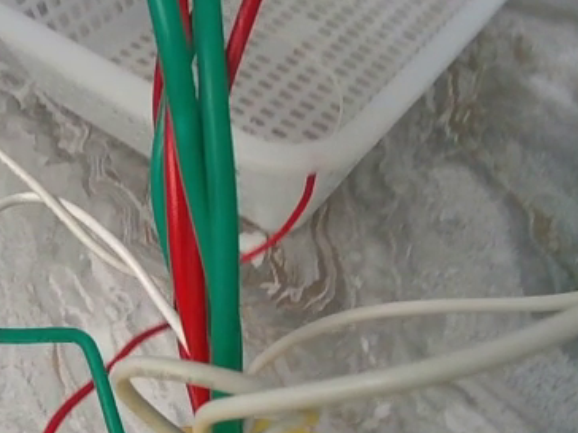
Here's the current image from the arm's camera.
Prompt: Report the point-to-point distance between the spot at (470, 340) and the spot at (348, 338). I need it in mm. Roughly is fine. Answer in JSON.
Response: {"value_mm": 56}

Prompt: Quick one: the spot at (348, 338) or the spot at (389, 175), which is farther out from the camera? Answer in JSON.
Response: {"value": "spot at (389, 175)"}

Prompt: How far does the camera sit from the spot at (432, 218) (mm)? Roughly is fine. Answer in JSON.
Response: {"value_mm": 341}

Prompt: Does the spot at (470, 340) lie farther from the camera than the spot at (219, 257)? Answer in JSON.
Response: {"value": true}

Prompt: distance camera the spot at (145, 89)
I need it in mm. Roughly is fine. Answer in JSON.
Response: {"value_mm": 241}

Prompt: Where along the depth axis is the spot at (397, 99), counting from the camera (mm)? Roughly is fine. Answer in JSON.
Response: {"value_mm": 241}

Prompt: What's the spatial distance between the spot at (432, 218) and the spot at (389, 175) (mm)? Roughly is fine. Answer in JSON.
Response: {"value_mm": 36}

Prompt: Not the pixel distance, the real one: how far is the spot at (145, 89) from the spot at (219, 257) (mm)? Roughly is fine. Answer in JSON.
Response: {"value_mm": 182}

